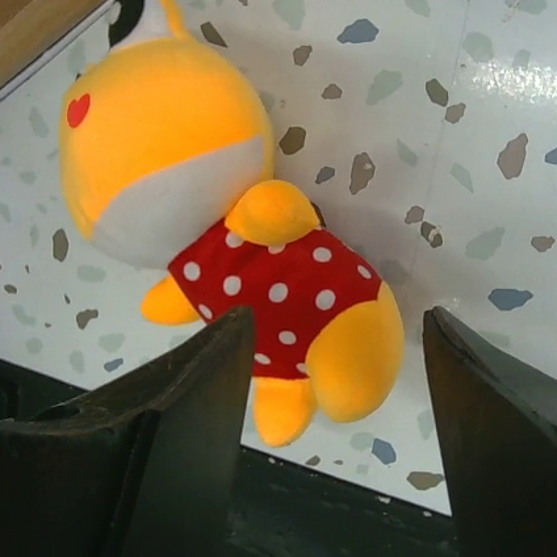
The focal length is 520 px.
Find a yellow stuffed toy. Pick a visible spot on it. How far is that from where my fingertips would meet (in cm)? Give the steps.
Where the fingertips would meet: at (336, 318), depth ~ 14.9 cm
Yellow stuffed toy: at (171, 189), depth ~ 19.3 cm
Forward = object depth - fingertip depth = 19.3 - 14.9 = 4.4 cm
Right of the fingertips ~ -6.2 cm
Down from the fingertips ~ -4.3 cm
Distance = sqrt(forward**2 + right**2 + down**2) = sqrt(4.4**2 + (-6.2)**2 + (-4.3)**2) = 8.7 cm
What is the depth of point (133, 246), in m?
0.211
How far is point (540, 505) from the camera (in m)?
0.063
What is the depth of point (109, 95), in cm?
19.2
